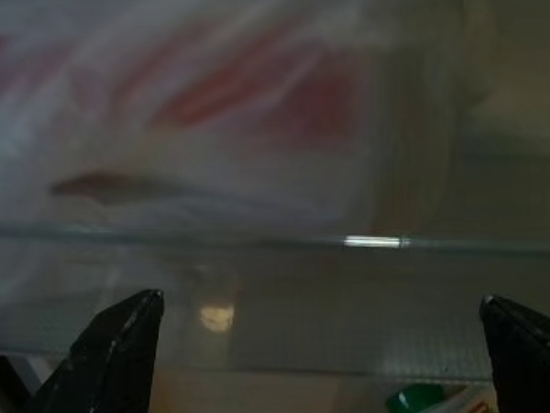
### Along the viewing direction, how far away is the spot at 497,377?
about 4.1 inches

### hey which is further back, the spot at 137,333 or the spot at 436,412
the spot at 436,412

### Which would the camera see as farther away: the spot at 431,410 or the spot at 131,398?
the spot at 431,410

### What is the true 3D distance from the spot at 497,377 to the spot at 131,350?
about 2.3 inches

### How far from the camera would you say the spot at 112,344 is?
about 3.3 inches

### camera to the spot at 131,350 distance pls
about 3.5 inches

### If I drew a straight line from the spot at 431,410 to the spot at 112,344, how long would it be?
about 9.5 inches

